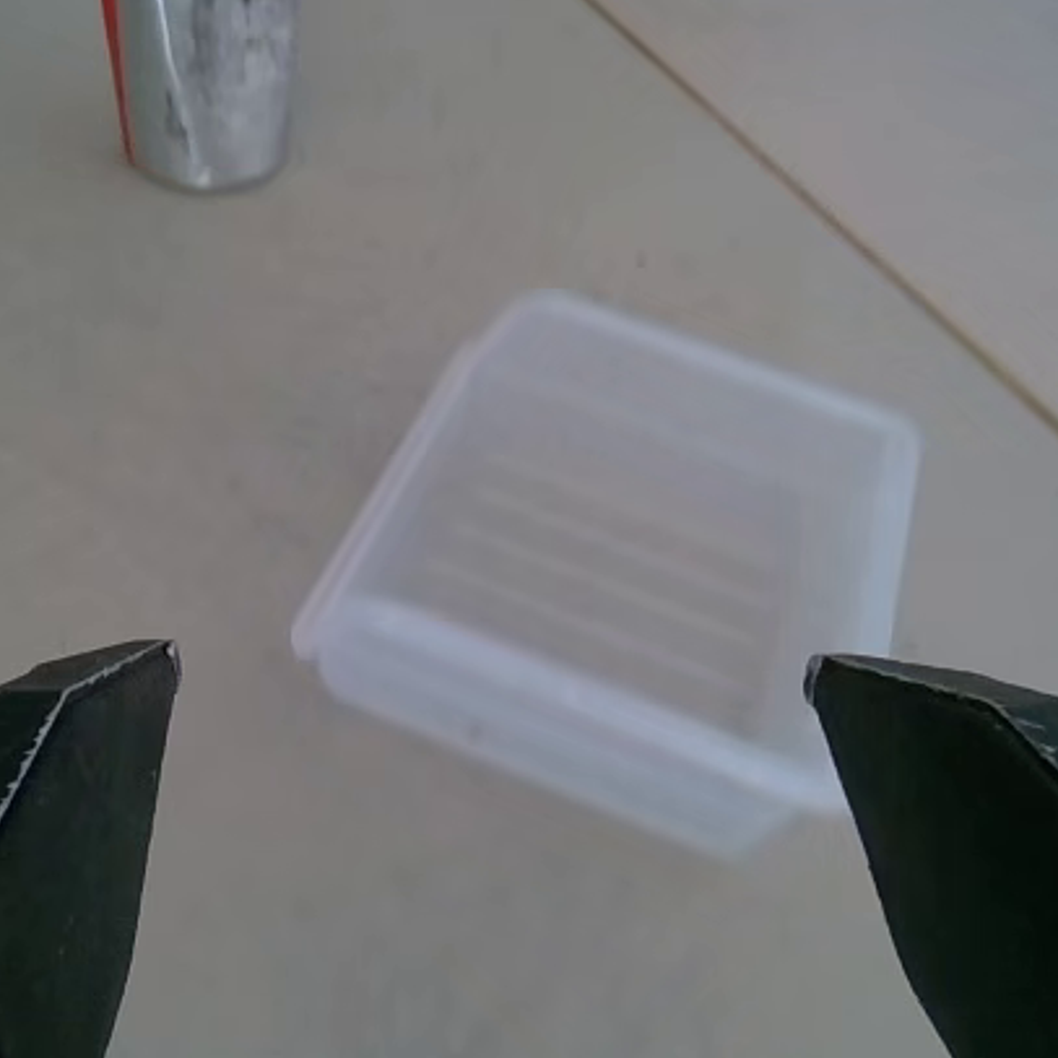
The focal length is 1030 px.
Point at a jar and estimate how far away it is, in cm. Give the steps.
Location: (196, 61)
Edge pixels: (113, 74), (292, 74)
Size in the image = 292 - 113 = 179 px
True size ≈ 5.2 cm
Distance from the camera = focal length * true size / size in the image = 1030 * 5.2 / 179 = 29.9 cm
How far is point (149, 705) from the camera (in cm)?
9.6
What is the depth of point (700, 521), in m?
0.264
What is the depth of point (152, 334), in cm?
28.2
